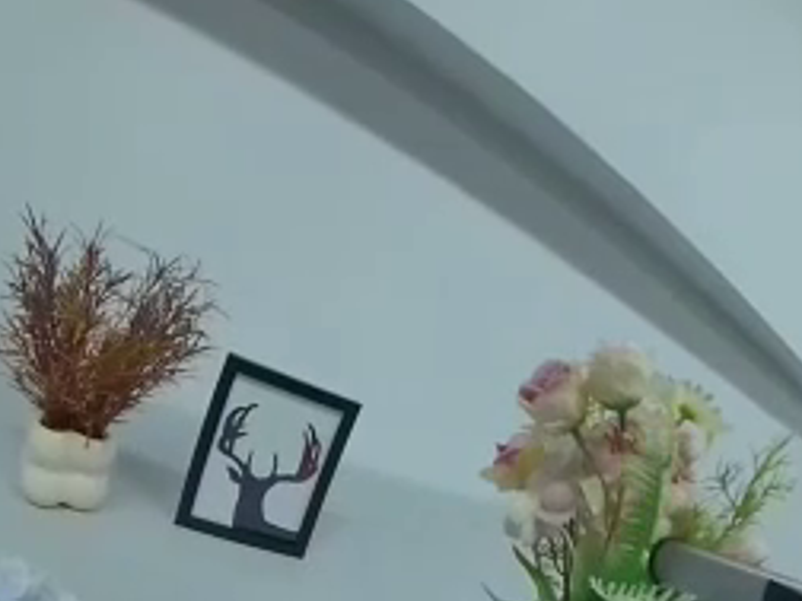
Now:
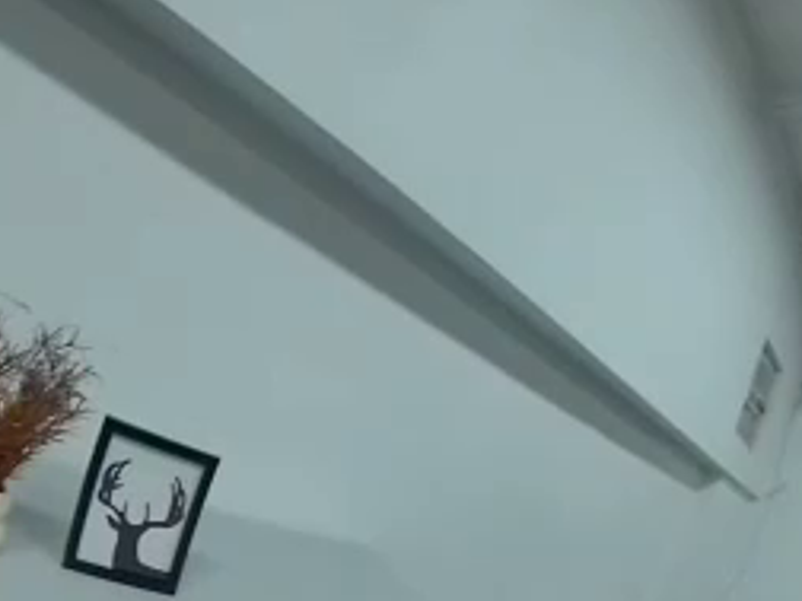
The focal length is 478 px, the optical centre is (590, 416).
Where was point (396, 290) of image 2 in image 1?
[544, 233]
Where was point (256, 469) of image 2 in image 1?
[394, 418]
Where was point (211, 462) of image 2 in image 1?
[351, 409]
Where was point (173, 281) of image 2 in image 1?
[306, 220]
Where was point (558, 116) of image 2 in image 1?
[714, 41]
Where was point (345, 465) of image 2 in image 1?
[488, 421]
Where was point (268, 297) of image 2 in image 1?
[409, 238]
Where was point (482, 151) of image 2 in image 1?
[637, 76]
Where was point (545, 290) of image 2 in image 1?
[706, 234]
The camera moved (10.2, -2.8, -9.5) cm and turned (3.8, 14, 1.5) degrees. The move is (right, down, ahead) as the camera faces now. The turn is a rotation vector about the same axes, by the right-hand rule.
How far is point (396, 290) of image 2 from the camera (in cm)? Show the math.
In image 1: (544, 233)
Lens distortion: too large to triangulate
Estimated depth ≈ 102.1 cm
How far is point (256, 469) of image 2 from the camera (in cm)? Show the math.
In image 1: (394, 418)
Lens distortion: too large to triangulate
Estimated depth ≈ 85.5 cm
